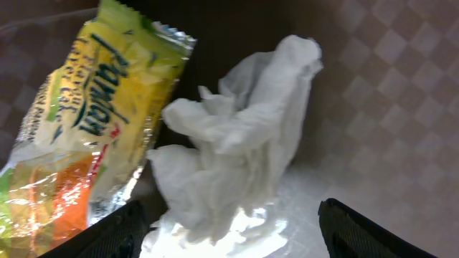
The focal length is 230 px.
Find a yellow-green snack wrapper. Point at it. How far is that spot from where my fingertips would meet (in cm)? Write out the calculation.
Where the fingertips would meet: at (229, 211), depth ≈ 9.5 cm
Yellow-green snack wrapper: at (91, 124), depth ≈ 9.9 cm
Ahead = object depth − fingertip depth = 9.9 − 9.5 = 0.4 cm
Right of the fingertips ≈ -5.9 cm
Down from the fingertips ≈ -3.6 cm
Total distance = √(ahead² + right² + down²) = √(0.4² + (-5.9)² + (-3.6)²) = 6.9 cm
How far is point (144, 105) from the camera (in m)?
0.092
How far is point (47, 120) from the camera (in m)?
0.099
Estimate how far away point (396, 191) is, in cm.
12.5
